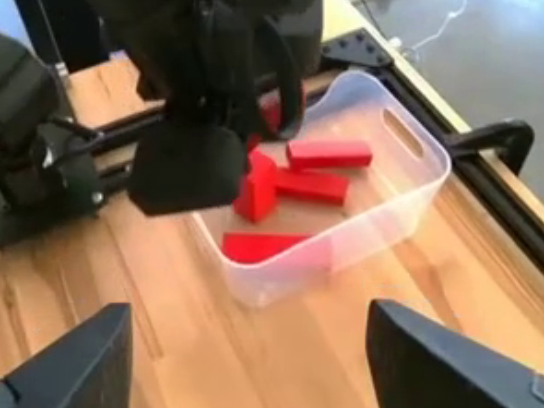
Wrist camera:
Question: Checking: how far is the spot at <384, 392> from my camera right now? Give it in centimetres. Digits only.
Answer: 9.9

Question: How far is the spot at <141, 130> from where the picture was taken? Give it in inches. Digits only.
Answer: 23.4

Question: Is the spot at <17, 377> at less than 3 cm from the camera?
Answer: no

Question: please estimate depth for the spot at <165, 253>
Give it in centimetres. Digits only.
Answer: 52.5

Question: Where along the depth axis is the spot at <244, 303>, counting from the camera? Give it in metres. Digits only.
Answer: 0.497

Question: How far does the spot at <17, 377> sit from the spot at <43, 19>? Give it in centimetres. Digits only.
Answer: 74.4

